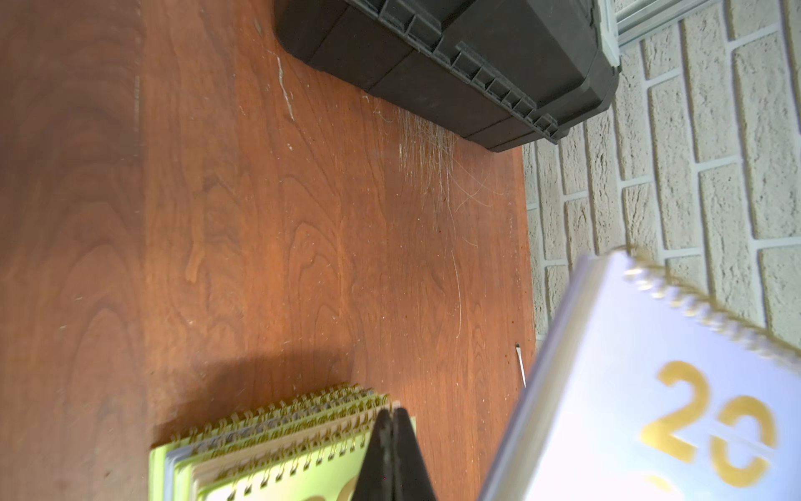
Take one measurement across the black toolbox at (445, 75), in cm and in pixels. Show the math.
Actual size ≈ 33.0 cm
Opposite edges: (334, 75), (618, 75)
Size in the image = 618 − 334 = 284 px
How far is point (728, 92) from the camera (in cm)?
40.6
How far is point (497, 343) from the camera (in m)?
0.451
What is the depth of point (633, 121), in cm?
48.3
